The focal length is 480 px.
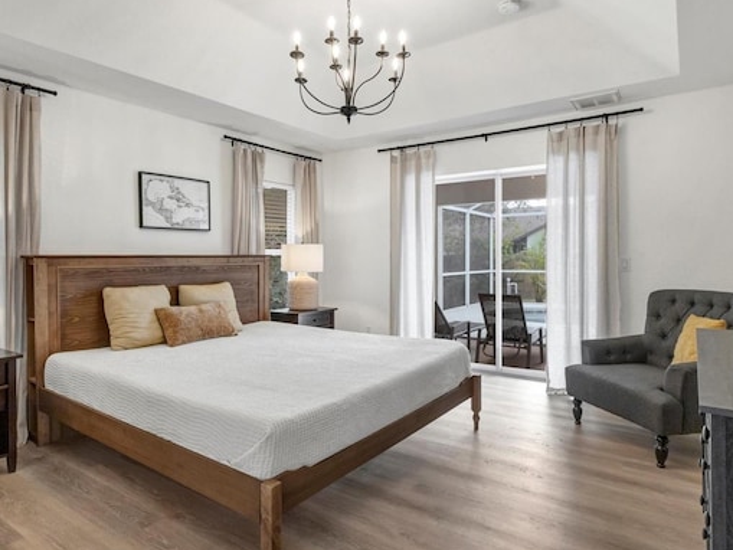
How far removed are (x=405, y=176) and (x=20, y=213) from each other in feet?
12.1

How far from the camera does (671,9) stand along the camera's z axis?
2834 mm

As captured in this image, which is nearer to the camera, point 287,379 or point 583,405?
point 287,379

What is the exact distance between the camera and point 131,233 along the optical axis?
400cm

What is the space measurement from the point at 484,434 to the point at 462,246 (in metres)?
2.52

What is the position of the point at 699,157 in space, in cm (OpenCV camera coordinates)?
(270, -95, 414)

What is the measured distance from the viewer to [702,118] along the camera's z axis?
4.12m

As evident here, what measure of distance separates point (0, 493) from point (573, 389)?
3.74 metres

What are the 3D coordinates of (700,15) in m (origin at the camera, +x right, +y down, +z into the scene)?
(1.79, -1.39, 2.75)

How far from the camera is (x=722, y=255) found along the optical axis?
406 centimetres

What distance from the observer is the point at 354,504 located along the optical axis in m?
2.45

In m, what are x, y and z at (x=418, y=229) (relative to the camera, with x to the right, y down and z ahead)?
(0.56, -0.50, 5.39)

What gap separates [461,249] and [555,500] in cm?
332

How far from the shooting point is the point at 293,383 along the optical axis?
2.43 meters

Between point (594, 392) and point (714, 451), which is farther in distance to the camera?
point (594, 392)

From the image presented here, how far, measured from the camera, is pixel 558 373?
15.0 feet

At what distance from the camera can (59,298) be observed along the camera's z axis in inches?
125

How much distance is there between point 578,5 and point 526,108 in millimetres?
909

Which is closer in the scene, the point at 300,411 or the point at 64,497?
the point at 300,411

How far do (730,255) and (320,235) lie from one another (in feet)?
13.3

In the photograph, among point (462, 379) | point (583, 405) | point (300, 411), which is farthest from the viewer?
point (583, 405)

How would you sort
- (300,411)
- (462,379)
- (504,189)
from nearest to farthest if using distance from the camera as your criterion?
1. (300,411)
2. (462,379)
3. (504,189)

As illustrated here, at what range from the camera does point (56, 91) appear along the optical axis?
347 centimetres
